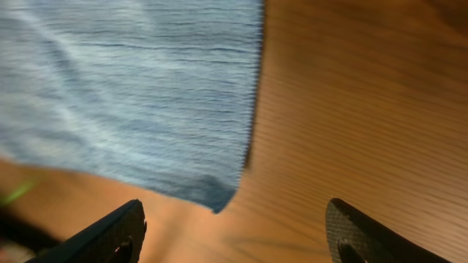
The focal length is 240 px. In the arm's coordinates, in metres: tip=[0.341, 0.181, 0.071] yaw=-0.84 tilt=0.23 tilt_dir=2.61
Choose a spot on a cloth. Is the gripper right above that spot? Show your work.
Cloth: at (129, 72)
Spot straight below the gripper: (259, 124)
Gap right in the picture: about -0.097 m
Gap up in the picture: about 0.030 m
Picture right, in the arm's axes = (cos(yaw), sin(yaw)) = (cos(-0.84), sin(-0.84)) = (0.667, -0.745)
Picture up, in the arm's axes = (-sin(yaw), cos(yaw)) = (0.745, 0.667)
Move = gap right * picture right + gap up * picture up = -0.097 * (0.667, -0.745) + 0.030 * (0.745, 0.667) = (-0.042, 0.092) m
Goal = tip + move = (0.341, 0.181) + (-0.042, 0.092) = (0.299, 0.273) m
Length of the move = sqrt((-0.042)^2 + 0.092^2) = 0.101 m
Lined up (within 0.02 m)? 0.101 >= 0.02, so no
